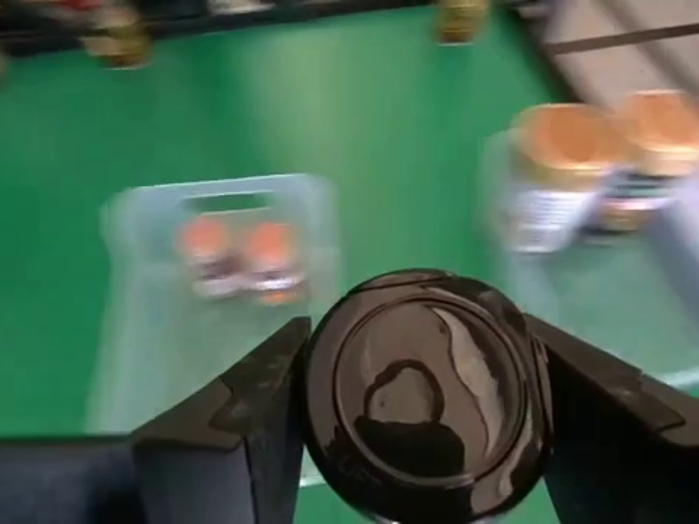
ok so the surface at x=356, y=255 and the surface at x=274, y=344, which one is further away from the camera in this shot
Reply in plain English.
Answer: The surface at x=356, y=255, by depth.
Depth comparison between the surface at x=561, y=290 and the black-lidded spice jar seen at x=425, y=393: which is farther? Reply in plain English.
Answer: The surface at x=561, y=290 is further.
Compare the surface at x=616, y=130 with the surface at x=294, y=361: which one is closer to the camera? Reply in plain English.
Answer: The surface at x=294, y=361 is nearer.
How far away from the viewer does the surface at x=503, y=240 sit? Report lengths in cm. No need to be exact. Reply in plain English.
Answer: Estimated at 37 cm.
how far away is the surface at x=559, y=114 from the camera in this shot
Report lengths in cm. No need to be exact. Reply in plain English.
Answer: 30 cm, roughly.
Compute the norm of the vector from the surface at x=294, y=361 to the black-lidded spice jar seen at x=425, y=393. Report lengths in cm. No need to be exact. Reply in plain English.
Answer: Around 2 cm, point to point.
